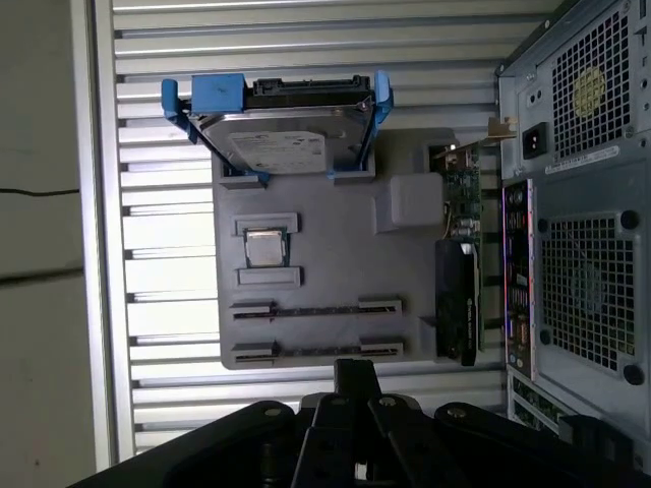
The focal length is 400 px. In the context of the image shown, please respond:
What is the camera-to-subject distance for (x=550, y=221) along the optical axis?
28.2 centimetres

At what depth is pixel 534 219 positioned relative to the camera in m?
0.30

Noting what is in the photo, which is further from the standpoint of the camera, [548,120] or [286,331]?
[286,331]

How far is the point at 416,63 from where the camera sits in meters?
0.36

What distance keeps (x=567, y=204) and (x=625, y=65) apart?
3.33 inches

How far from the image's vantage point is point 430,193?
0.718ft

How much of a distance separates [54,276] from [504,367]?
63.0 cm

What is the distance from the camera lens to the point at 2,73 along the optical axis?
1.18 m

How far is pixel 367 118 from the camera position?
222 mm

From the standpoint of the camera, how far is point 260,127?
0.23 metres

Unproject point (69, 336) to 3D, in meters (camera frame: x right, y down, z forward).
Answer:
(-0.785, 0.269, 1.219)

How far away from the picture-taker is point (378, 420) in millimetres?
102

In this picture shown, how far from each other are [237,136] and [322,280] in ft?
0.52

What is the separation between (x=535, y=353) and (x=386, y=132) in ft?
0.72

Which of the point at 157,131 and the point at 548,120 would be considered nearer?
the point at 548,120

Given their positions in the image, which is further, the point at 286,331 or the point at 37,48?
the point at 37,48

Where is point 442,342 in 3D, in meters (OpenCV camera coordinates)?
(0.093, 0.075, 0.320)
